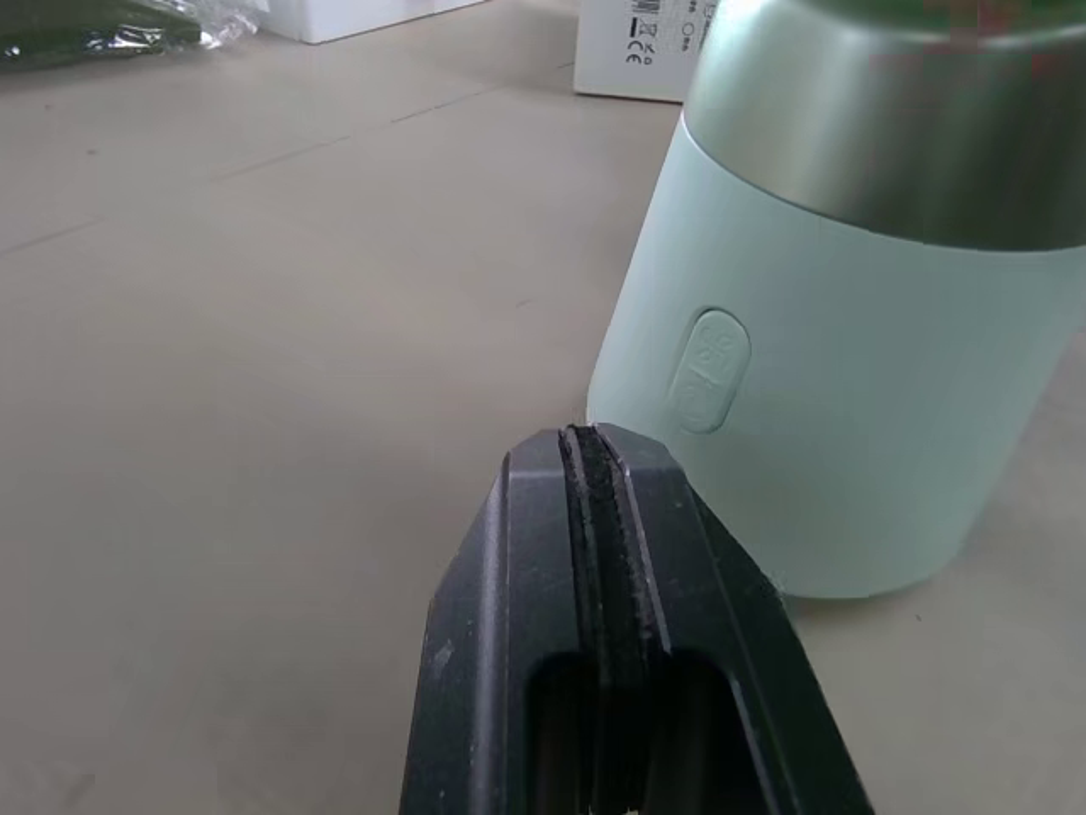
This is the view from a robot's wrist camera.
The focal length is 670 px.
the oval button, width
around 11 mm
